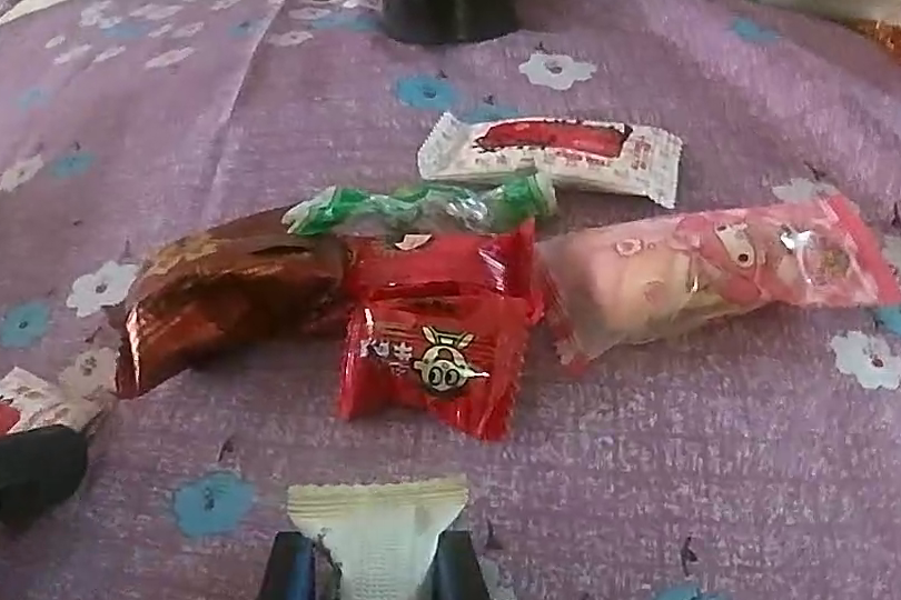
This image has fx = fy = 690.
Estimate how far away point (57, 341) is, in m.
0.19
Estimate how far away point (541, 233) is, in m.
0.17
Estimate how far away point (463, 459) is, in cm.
14.1
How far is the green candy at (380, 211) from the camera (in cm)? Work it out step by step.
Real size ≈ 7.2 cm
Edges: (283, 219), (555, 199)
Size in the image = √((555 - 283)² + (219 - 199)²) = 273 px
Distance from the camera = focal length × real size / size in the image = 690 × 7.2 / 273 = 18.2 cm
